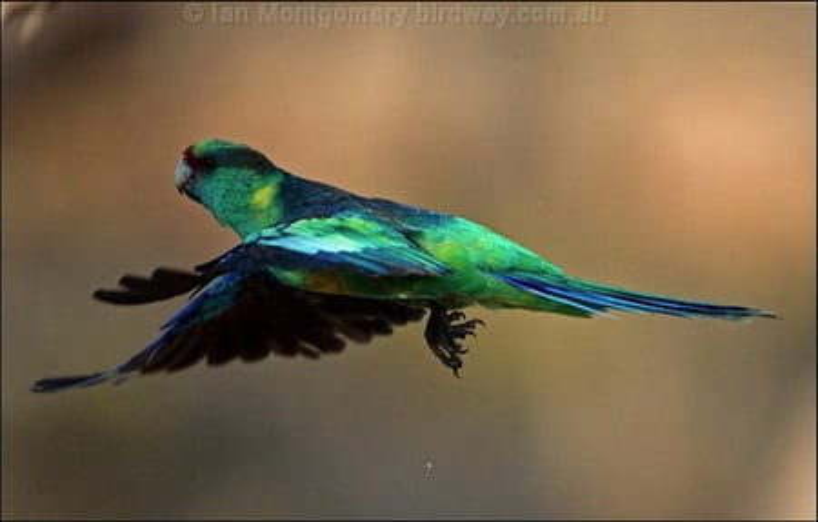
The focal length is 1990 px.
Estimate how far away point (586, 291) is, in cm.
108.4
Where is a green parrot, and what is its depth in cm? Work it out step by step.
Pixel: (344, 271)
Opposite edges: (99, 293), (769, 315)
Apparent span = √((769 - 99)² + (315 - 293)²) = 670 px
Real span ≈ 36.0 cm
Distance from the camera = focal length · real span / apparent span = 1990 · 36.0 / 670 = 106.9 cm
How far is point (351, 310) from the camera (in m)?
1.125
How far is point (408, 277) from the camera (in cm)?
103.2
